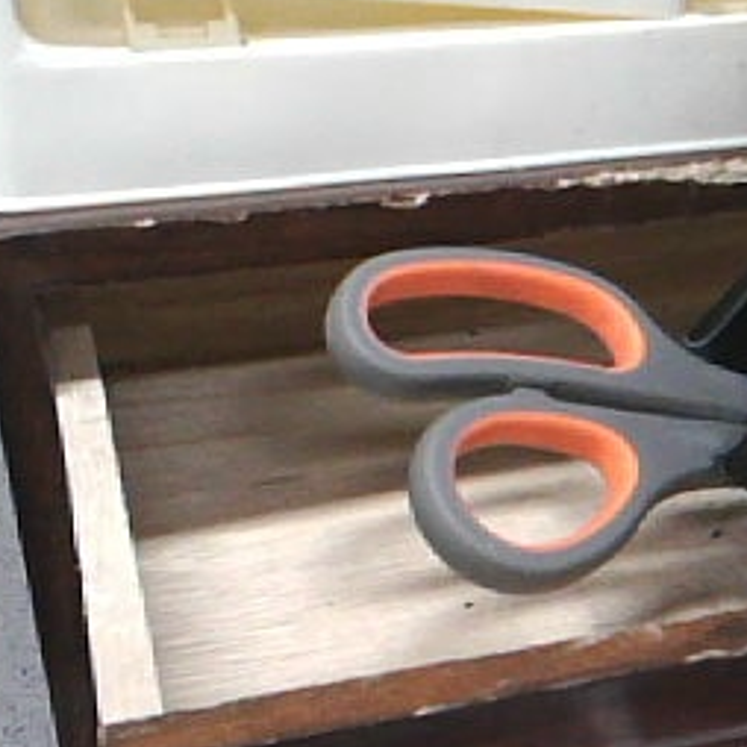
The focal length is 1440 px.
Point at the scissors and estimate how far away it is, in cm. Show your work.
Pixel: (654, 413)
Endpoints: (330, 306), (658, 501)
Size in the image = √((658 - 330)² + (501 - 306)²) = 382 px
True size ≈ 6.8 cm
Distance = focal length × true size / size in the image = 1440 × 6.8 / 382 = 25.6 cm
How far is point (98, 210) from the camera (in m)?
0.264
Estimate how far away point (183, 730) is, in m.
0.176
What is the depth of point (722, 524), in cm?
32.6
